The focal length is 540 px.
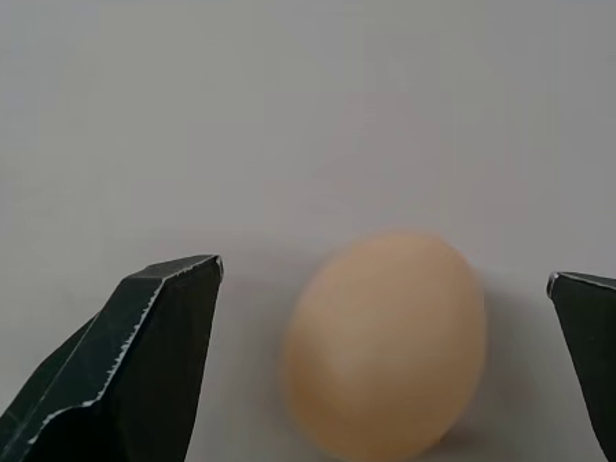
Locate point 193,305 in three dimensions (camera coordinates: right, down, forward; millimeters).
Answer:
(-17, 11, 84)

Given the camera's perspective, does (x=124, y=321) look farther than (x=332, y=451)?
No

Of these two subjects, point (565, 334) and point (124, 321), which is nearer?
point (124, 321)

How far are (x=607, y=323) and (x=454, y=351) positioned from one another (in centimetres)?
3.0

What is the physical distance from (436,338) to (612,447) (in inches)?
1.34

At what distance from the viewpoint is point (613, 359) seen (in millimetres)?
76

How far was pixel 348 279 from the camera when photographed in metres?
0.106

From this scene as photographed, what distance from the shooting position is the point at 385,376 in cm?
9.9

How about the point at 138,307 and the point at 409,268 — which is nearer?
the point at 138,307

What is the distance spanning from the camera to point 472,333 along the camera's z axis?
106 millimetres

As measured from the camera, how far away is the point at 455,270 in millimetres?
110

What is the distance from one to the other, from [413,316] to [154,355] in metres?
0.050

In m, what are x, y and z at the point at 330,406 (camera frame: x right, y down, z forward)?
(0.004, 0.033, 0.101)

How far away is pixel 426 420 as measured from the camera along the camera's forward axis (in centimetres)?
10.1

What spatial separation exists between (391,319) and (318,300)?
1.5 centimetres

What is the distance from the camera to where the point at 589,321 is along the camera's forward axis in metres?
0.084

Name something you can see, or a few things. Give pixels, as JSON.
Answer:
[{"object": "pale desk", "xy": [352, 80]}]

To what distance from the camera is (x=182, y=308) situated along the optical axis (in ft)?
0.257
